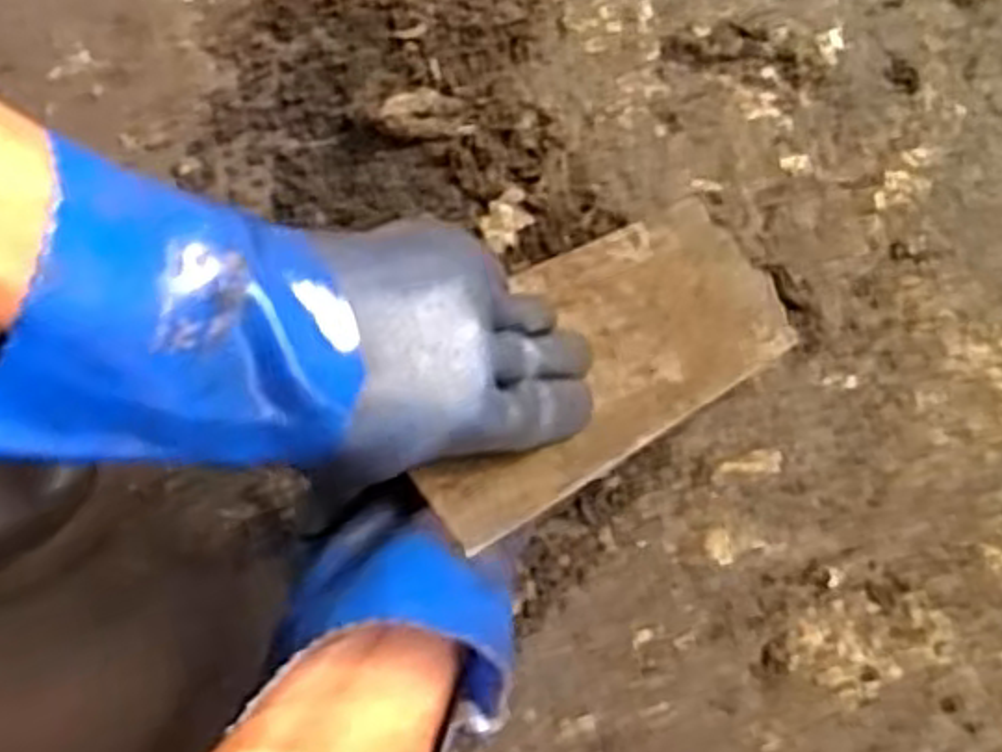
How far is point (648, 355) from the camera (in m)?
0.542
